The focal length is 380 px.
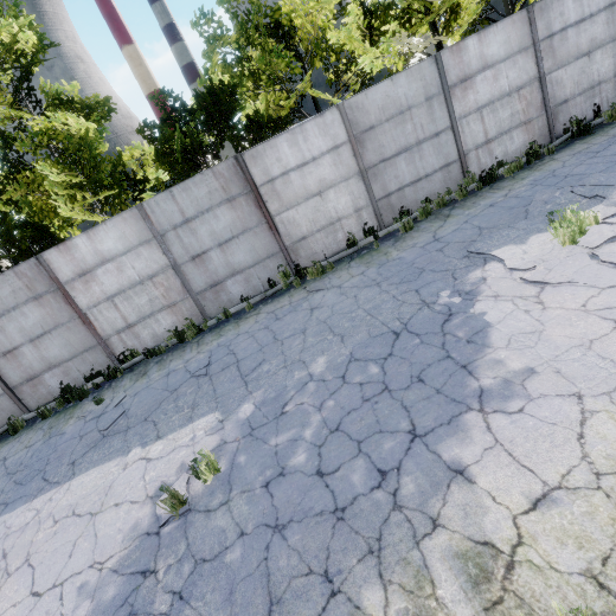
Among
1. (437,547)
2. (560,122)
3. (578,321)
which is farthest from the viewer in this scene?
(560,122)

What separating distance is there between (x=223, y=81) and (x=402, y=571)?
1503 cm

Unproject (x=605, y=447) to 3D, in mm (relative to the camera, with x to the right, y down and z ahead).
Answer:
(2819, 1309, 3902)

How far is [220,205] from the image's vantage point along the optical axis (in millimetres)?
9894

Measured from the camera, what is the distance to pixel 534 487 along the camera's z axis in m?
3.84

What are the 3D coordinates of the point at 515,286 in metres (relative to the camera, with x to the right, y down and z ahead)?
(3.43, -0.39, 6.54)

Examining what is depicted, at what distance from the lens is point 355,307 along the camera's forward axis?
26.6 feet

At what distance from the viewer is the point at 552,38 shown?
10.5m

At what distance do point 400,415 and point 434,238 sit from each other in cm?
554

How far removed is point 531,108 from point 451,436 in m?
10.8

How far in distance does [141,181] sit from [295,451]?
10492 millimetres

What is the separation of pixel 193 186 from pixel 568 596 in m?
9.72

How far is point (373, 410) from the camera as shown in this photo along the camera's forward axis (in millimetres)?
5472

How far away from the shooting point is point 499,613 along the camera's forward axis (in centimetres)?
319

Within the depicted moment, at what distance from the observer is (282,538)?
4.40 meters

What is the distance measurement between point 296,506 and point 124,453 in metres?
4.08

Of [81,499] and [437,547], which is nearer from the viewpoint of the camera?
[437,547]

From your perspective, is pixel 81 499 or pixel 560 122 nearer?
pixel 81 499

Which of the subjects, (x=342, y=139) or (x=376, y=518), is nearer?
(x=376, y=518)

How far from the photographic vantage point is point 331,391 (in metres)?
6.17

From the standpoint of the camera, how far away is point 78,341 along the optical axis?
10301 mm

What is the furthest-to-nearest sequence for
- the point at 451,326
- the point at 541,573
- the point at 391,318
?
1. the point at 391,318
2. the point at 451,326
3. the point at 541,573

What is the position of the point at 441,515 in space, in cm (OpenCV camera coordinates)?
(129, 203, 396)
